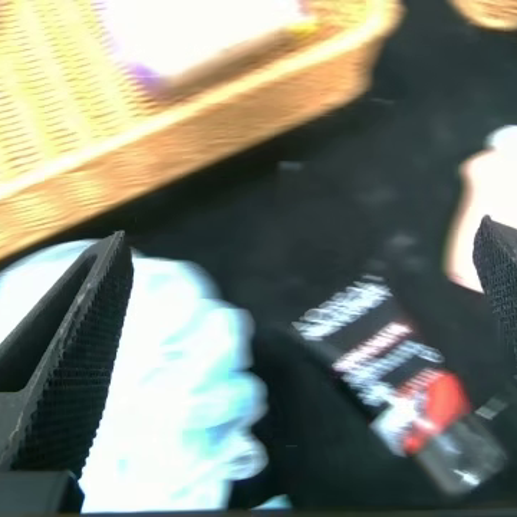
Q: With y pointing up, when moving the mouse from the pink bottle at (509, 174) to the black face-wash tube, is the vertical offset positive or negative?
A: negative
Q: The arm nudges the pink bottle at (509, 174) directly toward the black face-wash tube. In which image direction does the pink bottle at (509, 174) move, left or right?
A: left
Q: With only leftward moves allowed in the camera's view, which of the black face-wash tube or the pink bottle at (509, 174) should be moved to close the gap between them?
A: the pink bottle
Q: In a y-up frame laid over the photo, is the y component of the offset vector from the black face-wash tube toward the pink bottle at (509, 174) positive or negative?
A: positive
